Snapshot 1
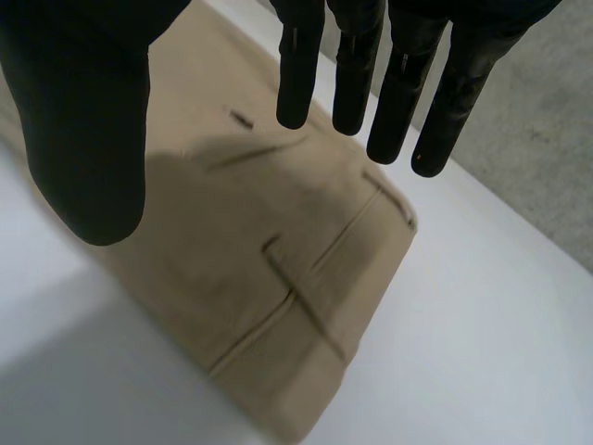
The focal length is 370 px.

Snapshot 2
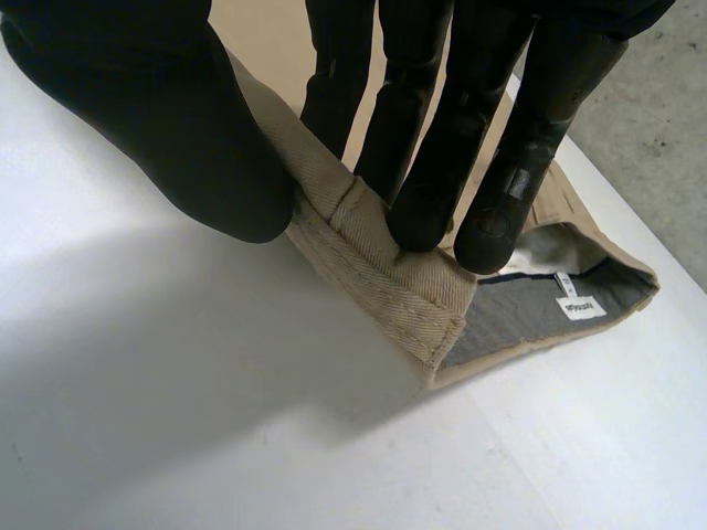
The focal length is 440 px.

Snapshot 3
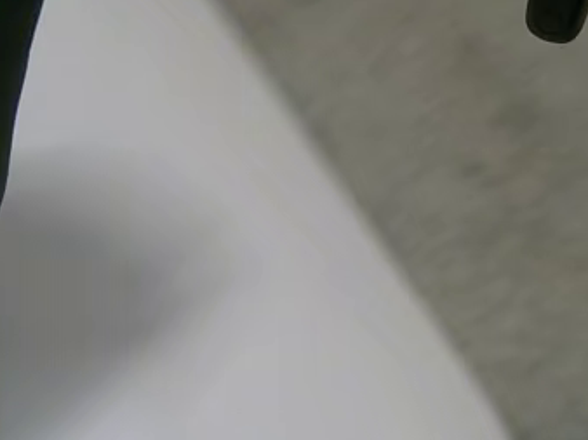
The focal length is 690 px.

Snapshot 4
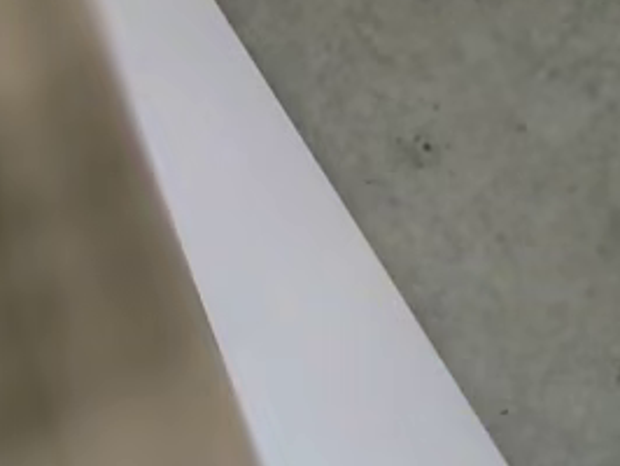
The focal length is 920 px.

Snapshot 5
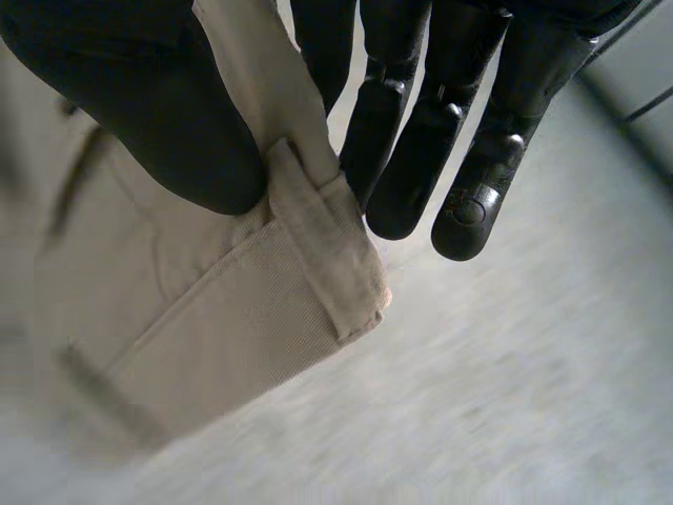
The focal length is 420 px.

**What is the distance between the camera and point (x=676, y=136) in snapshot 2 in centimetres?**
56.0 cm

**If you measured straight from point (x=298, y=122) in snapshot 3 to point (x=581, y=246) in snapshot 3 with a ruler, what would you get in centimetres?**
26.6 cm

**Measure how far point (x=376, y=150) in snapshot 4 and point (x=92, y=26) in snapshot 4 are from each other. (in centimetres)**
23.4 cm

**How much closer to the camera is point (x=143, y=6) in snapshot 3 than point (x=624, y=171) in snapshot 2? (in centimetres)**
11.2 cm

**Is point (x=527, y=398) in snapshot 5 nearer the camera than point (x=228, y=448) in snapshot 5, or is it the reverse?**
point (x=228, y=448) in snapshot 5

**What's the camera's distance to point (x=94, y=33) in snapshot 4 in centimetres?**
56.2 cm

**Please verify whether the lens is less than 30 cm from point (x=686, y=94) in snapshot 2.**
no

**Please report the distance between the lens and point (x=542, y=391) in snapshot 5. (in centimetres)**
67.8 cm

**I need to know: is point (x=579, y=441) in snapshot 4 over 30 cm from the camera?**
yes

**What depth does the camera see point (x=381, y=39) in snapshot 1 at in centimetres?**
62.5 cm

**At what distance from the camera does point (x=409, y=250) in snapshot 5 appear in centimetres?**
70.3 cm

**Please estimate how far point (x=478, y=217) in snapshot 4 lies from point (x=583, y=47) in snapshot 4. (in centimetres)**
13.7 cm

